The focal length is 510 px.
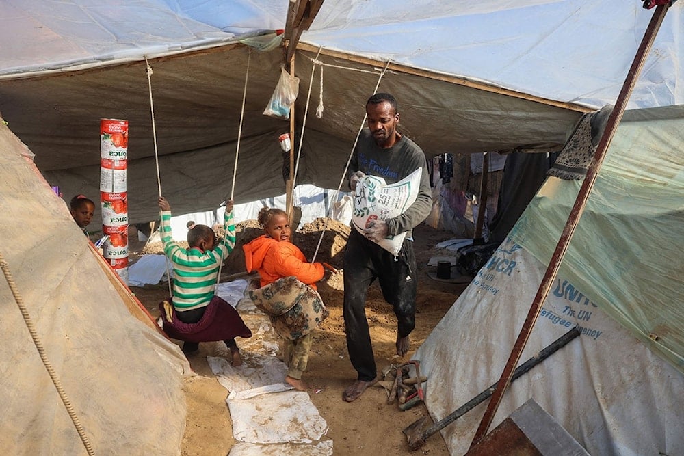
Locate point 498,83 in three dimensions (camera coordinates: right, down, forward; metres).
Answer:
(1.15, -1.06, 3.72)

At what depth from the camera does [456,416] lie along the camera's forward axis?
250 centimetres

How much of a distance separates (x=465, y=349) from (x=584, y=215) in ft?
3.20

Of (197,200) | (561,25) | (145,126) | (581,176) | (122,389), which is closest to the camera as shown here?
(122,389)

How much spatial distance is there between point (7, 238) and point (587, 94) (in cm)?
377

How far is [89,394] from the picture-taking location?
215 cm

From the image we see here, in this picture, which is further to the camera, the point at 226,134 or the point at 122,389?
the point at 226,134

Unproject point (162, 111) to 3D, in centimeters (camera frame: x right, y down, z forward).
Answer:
(-177, -114, 500)

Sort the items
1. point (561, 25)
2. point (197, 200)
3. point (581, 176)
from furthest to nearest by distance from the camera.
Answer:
point (197, 200) > point (561, 25) > point (581, 176)

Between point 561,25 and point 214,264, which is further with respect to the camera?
point 561,25

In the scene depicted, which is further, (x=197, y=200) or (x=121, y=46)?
(x=197, y=200)

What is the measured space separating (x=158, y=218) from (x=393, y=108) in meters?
4.41

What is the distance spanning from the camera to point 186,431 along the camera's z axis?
8.69ft

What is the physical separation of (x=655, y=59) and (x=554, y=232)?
6.87 feet

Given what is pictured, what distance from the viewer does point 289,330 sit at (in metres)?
3.11

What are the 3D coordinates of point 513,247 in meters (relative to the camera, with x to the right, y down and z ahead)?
(1.03, 0.12, 3.06)

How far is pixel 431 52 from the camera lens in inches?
152

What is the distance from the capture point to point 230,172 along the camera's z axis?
6.52 m

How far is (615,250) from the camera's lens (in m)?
2.42

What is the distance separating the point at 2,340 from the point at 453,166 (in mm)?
9789

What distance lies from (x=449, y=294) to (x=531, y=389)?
11.0ft

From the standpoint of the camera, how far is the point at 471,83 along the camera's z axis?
12.2 feet

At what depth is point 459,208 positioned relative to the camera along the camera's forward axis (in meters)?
11.0
